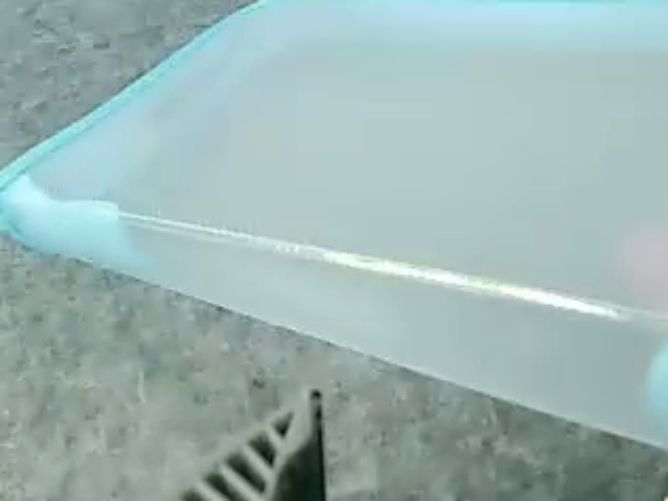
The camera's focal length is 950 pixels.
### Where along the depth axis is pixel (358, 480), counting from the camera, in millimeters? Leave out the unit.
217

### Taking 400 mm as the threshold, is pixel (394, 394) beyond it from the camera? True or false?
false

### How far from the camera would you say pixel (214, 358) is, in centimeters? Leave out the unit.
24.4

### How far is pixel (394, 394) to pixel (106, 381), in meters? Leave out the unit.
0.076

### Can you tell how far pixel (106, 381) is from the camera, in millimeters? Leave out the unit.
249

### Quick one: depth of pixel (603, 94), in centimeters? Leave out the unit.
24.0

